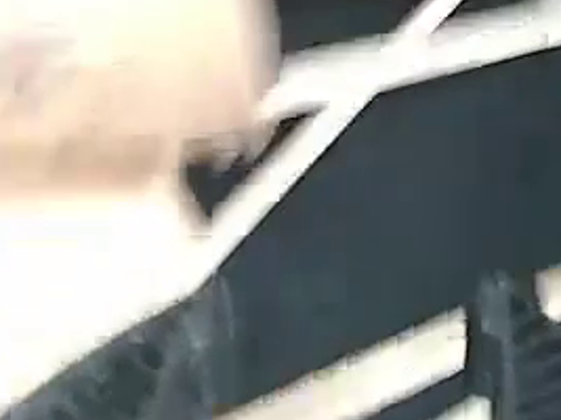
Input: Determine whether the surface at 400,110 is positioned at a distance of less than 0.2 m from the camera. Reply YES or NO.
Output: NO
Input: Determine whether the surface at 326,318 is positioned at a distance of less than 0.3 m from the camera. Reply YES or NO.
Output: YES
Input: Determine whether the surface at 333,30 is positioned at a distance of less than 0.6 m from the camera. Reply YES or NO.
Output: YES
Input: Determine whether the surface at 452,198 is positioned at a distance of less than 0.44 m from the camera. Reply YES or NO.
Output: YES
